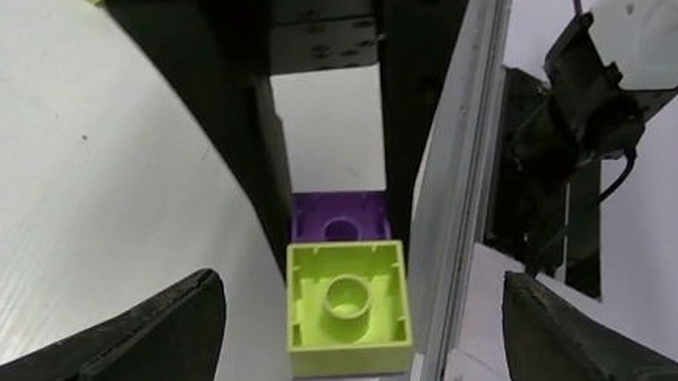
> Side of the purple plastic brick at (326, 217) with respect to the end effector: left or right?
left
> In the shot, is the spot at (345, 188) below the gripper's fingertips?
no
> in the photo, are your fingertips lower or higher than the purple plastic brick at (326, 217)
lower
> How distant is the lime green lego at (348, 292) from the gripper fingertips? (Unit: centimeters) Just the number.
2.6
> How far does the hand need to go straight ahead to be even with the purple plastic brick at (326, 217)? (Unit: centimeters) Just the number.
4.8
